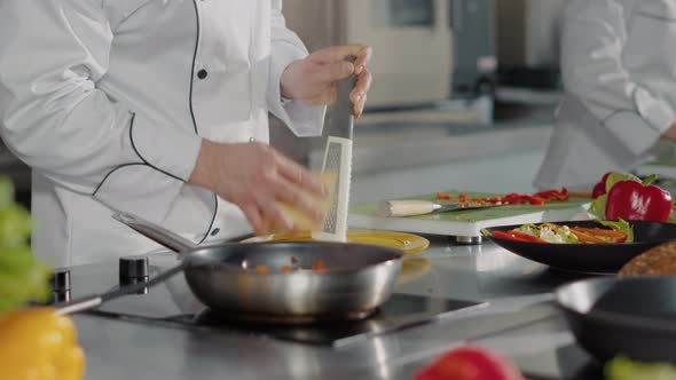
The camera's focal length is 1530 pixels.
deeper object, the stainless steel frying pan at (x=275, y=286) vs the yellow plate - The yellow plate.
pixel (x=4, y=325) camera distance - 1.42 metres.
depth at the block of cheese - 2.01 metres.
